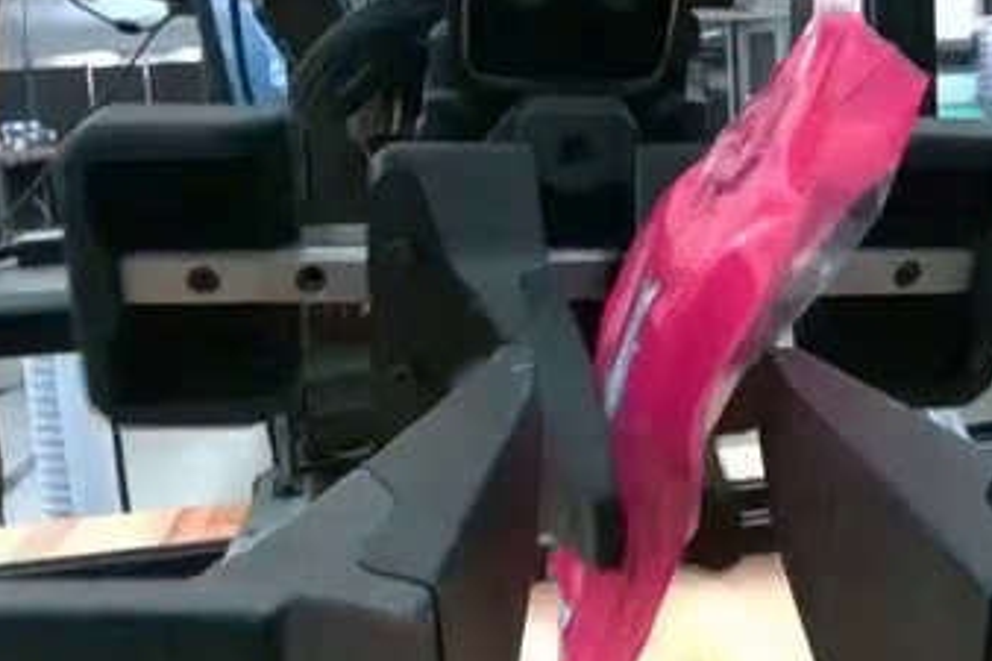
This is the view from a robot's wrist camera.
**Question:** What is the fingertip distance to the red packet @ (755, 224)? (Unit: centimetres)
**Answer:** 2.5 cm

